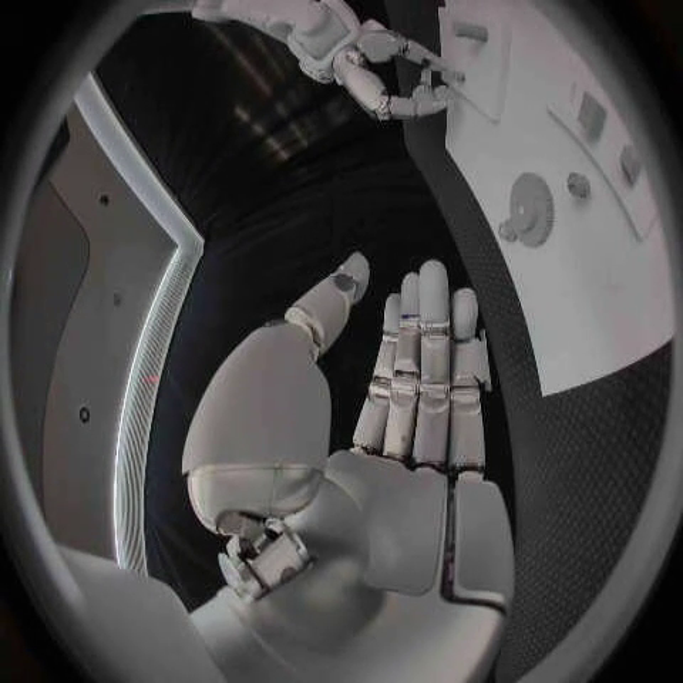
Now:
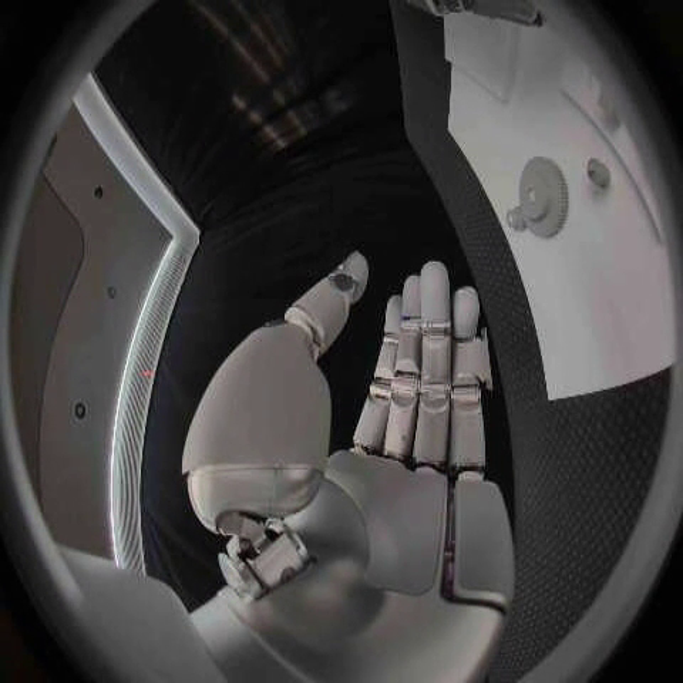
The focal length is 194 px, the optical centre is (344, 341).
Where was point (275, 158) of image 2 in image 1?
[278, 169]
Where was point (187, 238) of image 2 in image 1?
[191, 247]
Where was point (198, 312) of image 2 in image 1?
[202, 319]
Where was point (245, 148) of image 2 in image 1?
[249, 159]
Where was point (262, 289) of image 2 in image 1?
[266, 297]
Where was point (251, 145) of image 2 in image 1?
[254, 156]
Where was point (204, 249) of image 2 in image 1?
[208, 258]
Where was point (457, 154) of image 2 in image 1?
[454, 166]
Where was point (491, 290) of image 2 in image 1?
[487, 294]
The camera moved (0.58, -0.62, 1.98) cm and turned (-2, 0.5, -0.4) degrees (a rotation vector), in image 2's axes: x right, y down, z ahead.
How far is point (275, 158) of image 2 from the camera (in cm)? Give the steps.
Match in image 1: (278, 169)
Lens distortion: too large to triangulate
Depth by eye ~ 112.5 cm
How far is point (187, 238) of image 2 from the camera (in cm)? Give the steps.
Match in image 1: (191, 247)
Lens distortion: too large to triangulate
Depth by eye ~ 129.6 cm
